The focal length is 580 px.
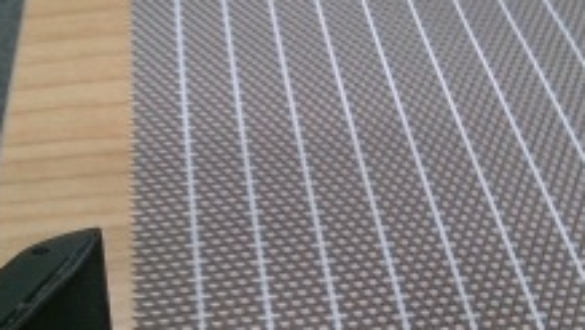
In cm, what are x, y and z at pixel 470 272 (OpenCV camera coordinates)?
(3.6, 2.1, 11.4)

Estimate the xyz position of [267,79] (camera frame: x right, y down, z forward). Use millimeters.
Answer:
(-6, -21, 146)

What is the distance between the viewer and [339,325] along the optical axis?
0.350ft

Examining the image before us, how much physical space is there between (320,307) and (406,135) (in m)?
0.048

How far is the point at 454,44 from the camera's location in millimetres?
155

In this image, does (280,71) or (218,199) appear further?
(280,71)

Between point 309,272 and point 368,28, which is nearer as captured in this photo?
point 309,272

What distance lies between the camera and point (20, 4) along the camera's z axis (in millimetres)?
1146

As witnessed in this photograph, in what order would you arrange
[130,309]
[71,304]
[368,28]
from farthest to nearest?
[368,28], [130,309], [71,304]

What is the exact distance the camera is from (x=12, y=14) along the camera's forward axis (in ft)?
3.686

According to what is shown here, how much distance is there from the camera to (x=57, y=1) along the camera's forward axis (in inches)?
6.43

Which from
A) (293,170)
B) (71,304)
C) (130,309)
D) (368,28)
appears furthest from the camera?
(368,28)

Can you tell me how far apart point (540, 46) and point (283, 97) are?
70 millimetres

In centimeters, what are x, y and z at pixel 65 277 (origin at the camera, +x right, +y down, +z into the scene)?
(-2.9, 1.5, 7.4)

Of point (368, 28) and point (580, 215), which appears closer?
point (580, 215)

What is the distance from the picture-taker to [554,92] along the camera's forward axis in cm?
14.5

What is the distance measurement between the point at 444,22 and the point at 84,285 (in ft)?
0.394

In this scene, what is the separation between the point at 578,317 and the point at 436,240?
1.20 inches

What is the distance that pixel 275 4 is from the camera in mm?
164

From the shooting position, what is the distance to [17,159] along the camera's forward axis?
130 millimetres

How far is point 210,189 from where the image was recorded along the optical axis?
0.413 ft

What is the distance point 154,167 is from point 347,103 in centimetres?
4.8

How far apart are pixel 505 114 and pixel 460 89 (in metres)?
0.013
